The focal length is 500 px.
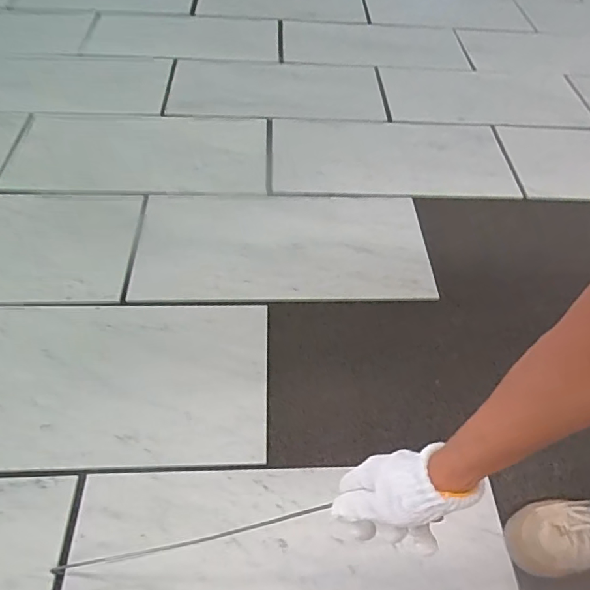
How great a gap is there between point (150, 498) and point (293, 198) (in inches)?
27.97

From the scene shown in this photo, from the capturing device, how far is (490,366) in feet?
2.63

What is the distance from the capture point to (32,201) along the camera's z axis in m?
1.18

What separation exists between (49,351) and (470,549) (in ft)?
2.48

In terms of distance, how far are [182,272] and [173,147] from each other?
45.8cm

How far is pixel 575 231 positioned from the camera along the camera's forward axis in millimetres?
1151

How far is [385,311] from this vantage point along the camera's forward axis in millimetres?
963

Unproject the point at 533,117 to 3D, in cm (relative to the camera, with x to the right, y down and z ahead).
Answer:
(65.3, -48.5, 135.4)

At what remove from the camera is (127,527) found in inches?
27.79

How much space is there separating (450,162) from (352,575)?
949 mm

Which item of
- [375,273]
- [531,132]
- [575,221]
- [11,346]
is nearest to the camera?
[11,346]

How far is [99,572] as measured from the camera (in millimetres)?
672

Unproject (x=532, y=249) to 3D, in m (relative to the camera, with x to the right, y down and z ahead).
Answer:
(0.559, -0.107, 1.164)

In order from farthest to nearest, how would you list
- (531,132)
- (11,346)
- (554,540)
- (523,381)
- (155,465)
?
1. (531,132)
2. (11,346)
3. (155,465)
4. (554,540)
5. (523,381)

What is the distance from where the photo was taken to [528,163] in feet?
4.35

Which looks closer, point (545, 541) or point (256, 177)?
point (545, 541)

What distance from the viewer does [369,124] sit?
1.32m

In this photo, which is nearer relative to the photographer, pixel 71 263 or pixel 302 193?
pixel 71 263

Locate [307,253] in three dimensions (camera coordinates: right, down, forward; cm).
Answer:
(2.7, -8.8, 105.5)

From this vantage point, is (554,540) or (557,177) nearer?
(554,540)

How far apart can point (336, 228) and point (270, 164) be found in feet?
0.83

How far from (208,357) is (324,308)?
0.24 metres

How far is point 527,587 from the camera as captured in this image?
67.5 cm
